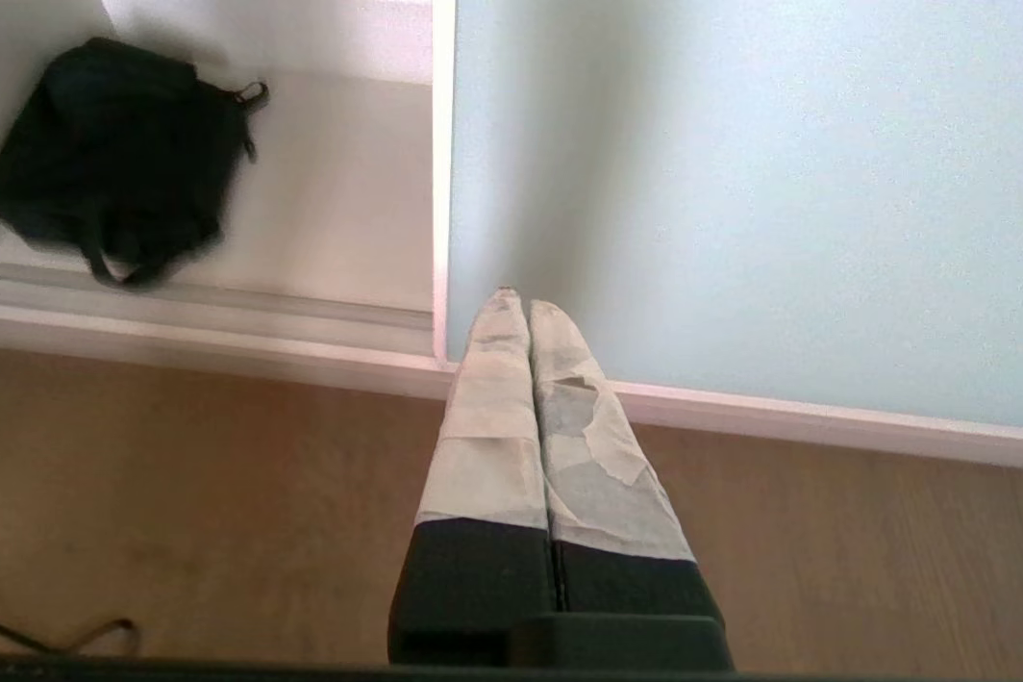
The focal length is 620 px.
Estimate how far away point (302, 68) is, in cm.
112.0
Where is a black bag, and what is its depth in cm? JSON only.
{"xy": [110, 176], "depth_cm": 86.6}
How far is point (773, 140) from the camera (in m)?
0.489
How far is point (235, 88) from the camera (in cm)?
108.2
